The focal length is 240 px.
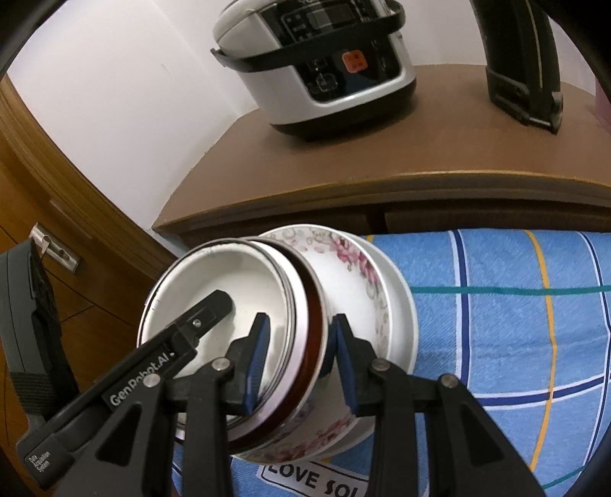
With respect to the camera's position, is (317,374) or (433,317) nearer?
(317,374)

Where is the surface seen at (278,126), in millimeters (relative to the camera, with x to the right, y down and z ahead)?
(-25, -163, 249)

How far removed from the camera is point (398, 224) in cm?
21.0

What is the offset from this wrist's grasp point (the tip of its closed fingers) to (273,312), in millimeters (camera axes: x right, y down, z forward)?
(-17, -6, 10)

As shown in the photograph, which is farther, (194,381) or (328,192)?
(328,192)

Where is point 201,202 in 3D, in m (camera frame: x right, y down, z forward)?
(-0.138, -0.084, 0.304)

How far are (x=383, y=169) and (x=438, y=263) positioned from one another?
0.290 feet

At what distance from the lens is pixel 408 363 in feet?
0.411

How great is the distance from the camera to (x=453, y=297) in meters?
0.139

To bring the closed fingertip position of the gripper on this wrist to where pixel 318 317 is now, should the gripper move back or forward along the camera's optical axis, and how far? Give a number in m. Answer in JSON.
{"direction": "back", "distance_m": 0.034}

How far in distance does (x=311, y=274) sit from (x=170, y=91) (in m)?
0.528

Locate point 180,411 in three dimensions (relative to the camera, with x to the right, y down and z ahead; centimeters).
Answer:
(-4.3, 5.4, 6.4)

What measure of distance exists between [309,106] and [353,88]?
0.156 feet

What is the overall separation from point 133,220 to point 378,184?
0.384 metres

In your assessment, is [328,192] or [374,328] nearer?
[374,328]

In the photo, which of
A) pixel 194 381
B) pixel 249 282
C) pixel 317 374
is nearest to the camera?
pixel 194 381

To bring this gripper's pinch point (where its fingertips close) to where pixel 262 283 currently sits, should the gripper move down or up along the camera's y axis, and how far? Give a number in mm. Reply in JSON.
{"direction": "up", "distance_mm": 23}

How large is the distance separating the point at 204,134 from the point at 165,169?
0.143m

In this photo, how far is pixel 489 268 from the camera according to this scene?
133 mm

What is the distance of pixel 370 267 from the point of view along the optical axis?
5.19 inches

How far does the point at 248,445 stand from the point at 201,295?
107 millimetres

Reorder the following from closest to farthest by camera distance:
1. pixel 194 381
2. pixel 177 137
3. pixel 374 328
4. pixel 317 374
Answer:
pixel 194 381, pixel 317 374, pixel 374 328, pixel 177 137

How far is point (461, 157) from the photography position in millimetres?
145

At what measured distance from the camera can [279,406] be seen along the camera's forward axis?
7.7 centimetres

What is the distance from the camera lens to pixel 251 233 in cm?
29.3

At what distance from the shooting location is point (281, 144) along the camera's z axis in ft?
0.961

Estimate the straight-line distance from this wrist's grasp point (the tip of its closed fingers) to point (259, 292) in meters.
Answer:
0.036
